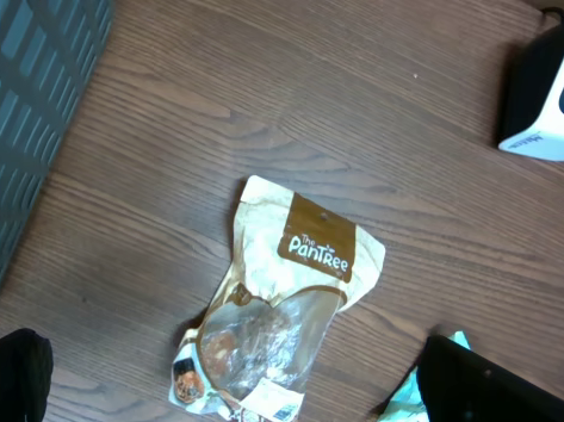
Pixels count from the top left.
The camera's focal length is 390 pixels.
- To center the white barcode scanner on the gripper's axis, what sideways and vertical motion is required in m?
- Right: 0.300 metres, then up: 0.002 metres
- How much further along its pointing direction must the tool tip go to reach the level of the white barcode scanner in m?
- 0.288 metres
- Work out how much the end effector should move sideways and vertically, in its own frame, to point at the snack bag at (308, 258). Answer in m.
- Right: 0.066 metres, then down: 0.106 metres
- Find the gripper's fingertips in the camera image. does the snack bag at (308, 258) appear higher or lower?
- Higher
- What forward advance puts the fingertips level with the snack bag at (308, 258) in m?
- 0.211 metres
